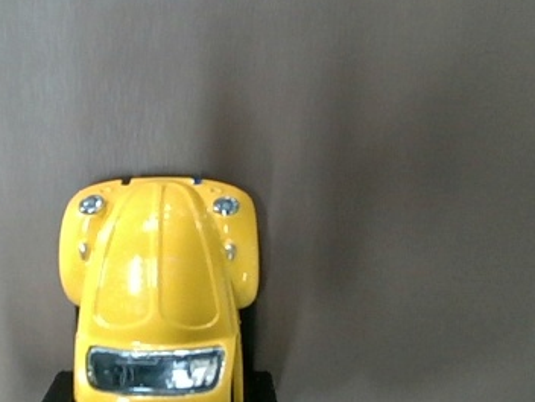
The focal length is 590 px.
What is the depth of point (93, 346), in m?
0.128
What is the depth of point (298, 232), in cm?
14.9
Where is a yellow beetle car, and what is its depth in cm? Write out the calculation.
Pixel: (158, 250)
Opposite edges: (75, 357), (242, 357)
Size in pixels = 242 − 75 = 167 px
True size ≈ 3.7 cm
Depth = focal length × true size ÷ size in pixels = 590 × 3.7 ÷ 167 = 13.1 cm
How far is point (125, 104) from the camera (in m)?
0.146
